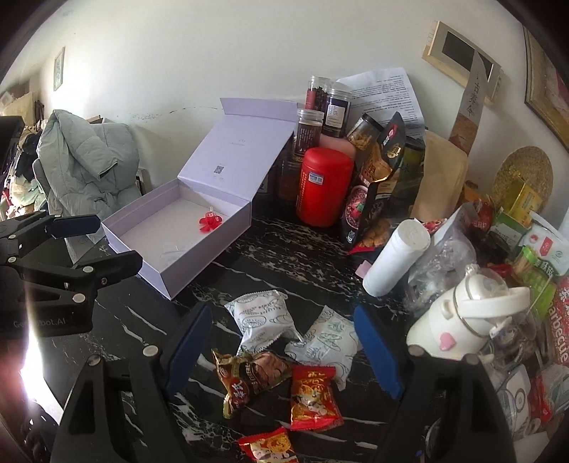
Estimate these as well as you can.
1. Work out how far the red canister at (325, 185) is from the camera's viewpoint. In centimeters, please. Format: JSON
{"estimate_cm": 40.2}
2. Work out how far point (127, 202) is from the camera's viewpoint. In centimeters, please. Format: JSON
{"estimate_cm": 80.9}
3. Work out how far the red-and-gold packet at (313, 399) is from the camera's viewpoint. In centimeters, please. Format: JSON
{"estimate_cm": 18.8}
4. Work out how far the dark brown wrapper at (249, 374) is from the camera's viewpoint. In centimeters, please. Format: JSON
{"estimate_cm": 18.4}
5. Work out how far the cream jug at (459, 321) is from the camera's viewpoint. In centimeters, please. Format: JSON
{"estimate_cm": 17.4}
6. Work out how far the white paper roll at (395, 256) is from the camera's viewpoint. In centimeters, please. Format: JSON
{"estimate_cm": 27.4}
